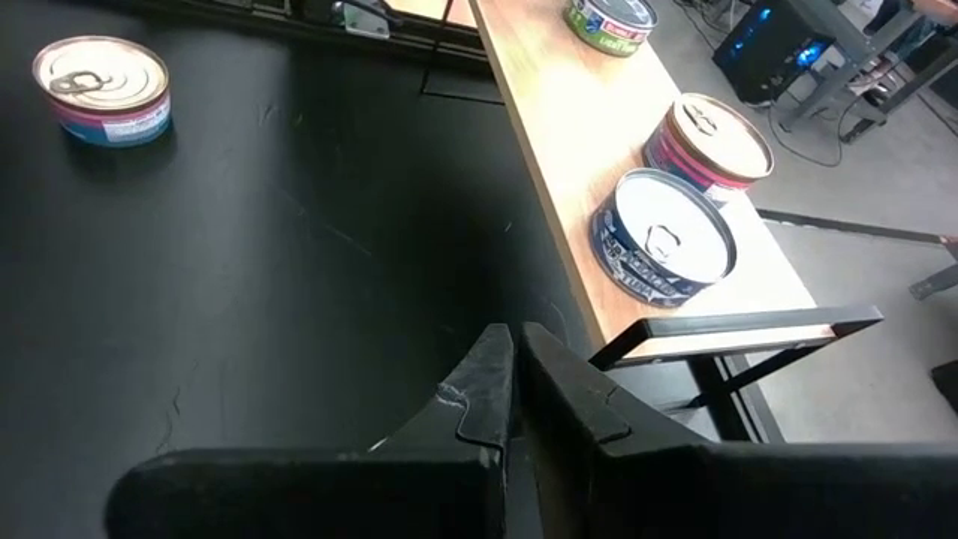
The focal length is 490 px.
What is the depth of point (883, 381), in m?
1.858
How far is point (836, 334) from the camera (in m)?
0.315
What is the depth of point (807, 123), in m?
3.001
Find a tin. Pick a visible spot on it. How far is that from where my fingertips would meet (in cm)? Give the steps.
Where the fingertips would meet: at (524, 348), depth ≈ 10.9 cm
Tin: at (101, 75), depth ≈ 37.4 cm
Ahead = object depth - fingertip depth = 37.4 - 10.9 = 26.5 cm
Right of the fingertips ≈ -30.2 cm
Down from the fingertips ≈ -16.6 cm
Total distance = √(ahead² + right² + down²) = √(26.5² + (-30.2)² + (-16.6)²) = 43.5 cm
